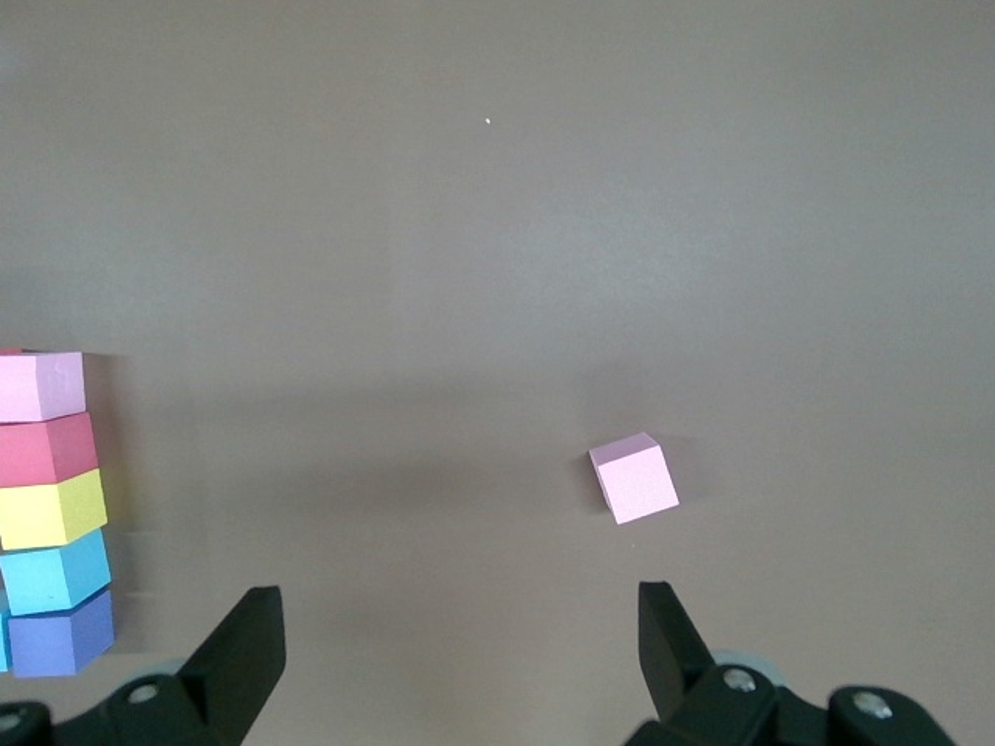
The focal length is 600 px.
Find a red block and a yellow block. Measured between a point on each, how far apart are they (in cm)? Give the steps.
Red block: at (53, 451), depth ≈ 56.2 cm
Yellow block: at (42, 513), depth ≈ 56.2 cm
Gap across the image ≈ 6.0 cm
Depth gap = 56.2 - 56.2 = 0.0 cm
Distance = √(gap across the image² + depth gap²) = √(6.0² + 0.0²) = 6.0 cm
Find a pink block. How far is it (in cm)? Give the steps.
Position in the image: (630, 465)
Edges: (621, 440), (646, 514)
Span in the image = √((646 - 621)² + (514 - 440)²) = 78 px
True span ≈ 7.3 cm
Depth = focal length · true span / span in the image = 600 · 7.3 / 78 = 56.2 cm
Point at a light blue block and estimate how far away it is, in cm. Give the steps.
Position in the image: (53, 578)
Edges: (50, 549), (65, 608)
Span in the image = √((65 - 50)² + (608 - 549)²) = 61 px
True span ≈ 6.0 cm
Depth = focal length · true span / span in the image = 600 · 6.0 / 61 = 59.0 cm
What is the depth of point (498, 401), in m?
0.610
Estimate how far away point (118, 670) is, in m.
0.648
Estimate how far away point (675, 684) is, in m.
0.119
